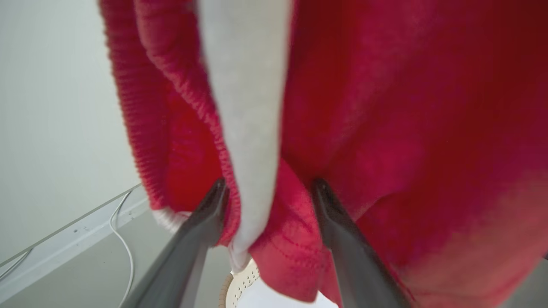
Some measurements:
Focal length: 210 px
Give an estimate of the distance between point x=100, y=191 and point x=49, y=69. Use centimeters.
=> The straight-line distance between point x=100, y=191 and point x=49, y=69 is 31 cm.
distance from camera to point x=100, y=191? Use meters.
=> Point x=100, y=191 has a depth from the camera of 0.54 m.
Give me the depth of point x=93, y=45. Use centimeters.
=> The depth of point x=93, y=45 is 38 cm.
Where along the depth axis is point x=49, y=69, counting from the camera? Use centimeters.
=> The camera sees point x=49, y=69 at a depth of 34 cm.
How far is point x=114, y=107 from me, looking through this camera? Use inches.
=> Along the camera's viewing axis, point x=114, y=107 is 21 in out.
